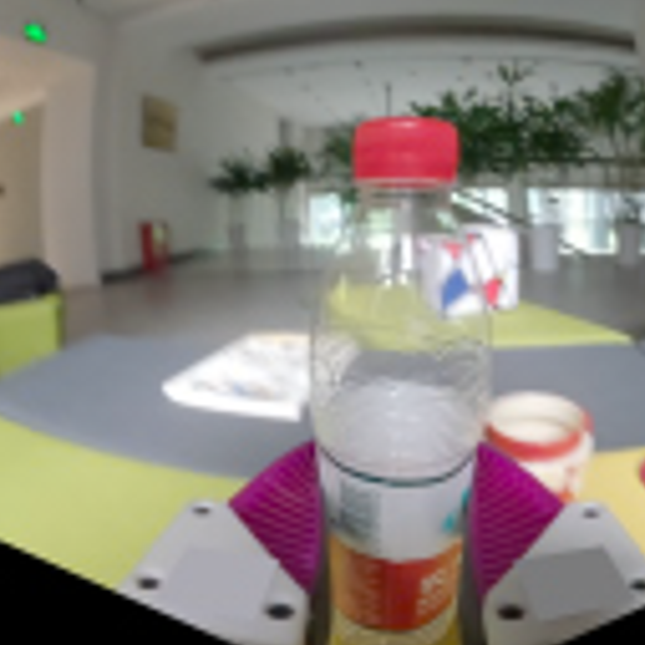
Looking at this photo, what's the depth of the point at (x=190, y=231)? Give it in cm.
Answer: ~615.4 cm
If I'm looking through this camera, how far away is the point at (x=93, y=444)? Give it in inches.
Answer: ~21.8 in
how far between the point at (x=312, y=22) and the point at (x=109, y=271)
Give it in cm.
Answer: ~384.9 cm
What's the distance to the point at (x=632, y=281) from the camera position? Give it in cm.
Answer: ~293.9 cm
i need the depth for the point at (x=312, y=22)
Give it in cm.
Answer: ~458.6 cm
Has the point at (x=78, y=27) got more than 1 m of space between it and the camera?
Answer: yes
